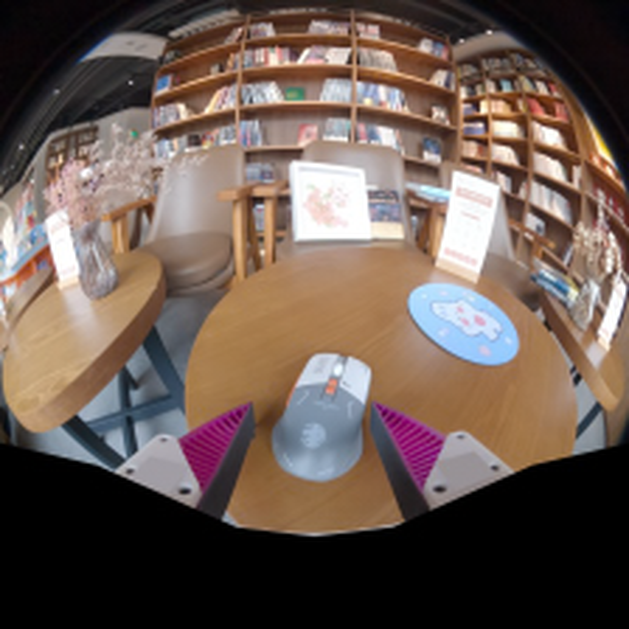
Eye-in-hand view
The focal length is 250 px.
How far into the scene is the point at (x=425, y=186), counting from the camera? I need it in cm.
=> 68.9 centimetres.
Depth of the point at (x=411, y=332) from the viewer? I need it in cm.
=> 30.2 centimetres, roughly.
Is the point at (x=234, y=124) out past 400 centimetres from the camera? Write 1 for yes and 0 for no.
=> 0
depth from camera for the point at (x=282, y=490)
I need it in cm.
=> Somewhere near 14.7 centimetres.
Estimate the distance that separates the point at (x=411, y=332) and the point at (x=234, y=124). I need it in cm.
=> Close to 217.3 centimetres.
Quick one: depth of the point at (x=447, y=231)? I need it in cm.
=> Close to 44.1 centimetres.
